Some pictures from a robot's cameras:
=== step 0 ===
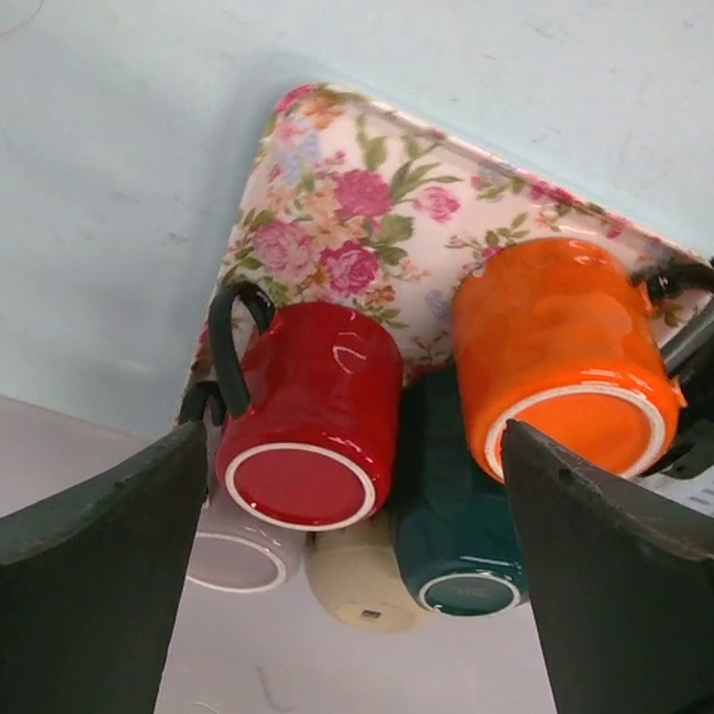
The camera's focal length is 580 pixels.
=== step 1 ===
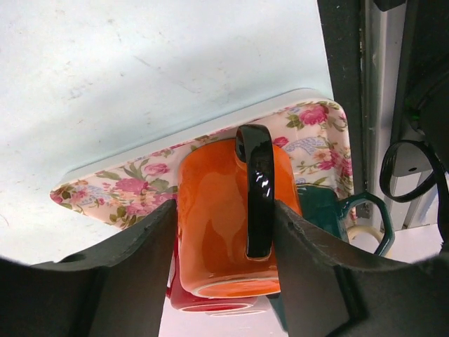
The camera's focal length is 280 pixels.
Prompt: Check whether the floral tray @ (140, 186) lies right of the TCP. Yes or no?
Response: No

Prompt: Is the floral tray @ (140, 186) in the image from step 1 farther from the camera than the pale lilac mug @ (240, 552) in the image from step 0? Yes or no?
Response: No

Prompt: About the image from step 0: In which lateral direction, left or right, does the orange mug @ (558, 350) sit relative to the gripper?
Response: Right

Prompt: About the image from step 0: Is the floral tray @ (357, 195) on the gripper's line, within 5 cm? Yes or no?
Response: Yes

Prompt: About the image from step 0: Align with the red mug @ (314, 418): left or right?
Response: Left

